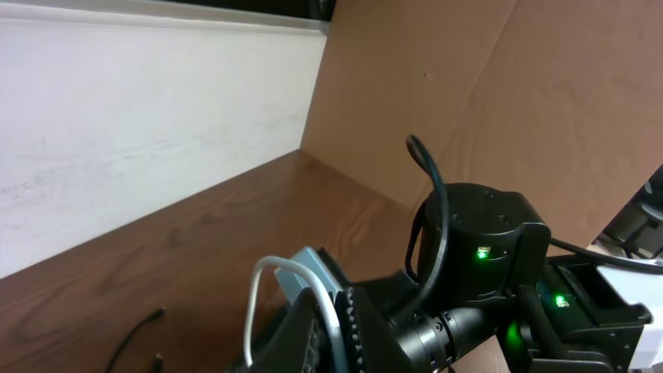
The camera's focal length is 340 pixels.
Query: camera distance: point (283, 53) less than point (185, 152)?
Result: no
Query: Please identify which of point (11, 127) and point (32, 213) is nearest the camera. Tell me briefly.
Result: Point (11, 127) and point (32, 213) differ in depth, and the closer of them is point (11, 127).
Query: How far does point (355, 175) lie from the point of view of this shot? Measure in cm. A rough figure will do. Tell me briefly.
Result: The z-distance from the camera to point (355, 175) is 103 centimetres.
Query: Looking at this photo, is point (220, 269) or point (317, 295) farther from where the picture was taken? Tell me briefly.
Result: From the camera's viewpoint, the farther of point (220, 269) and point (317, 295) is point (220, 269).
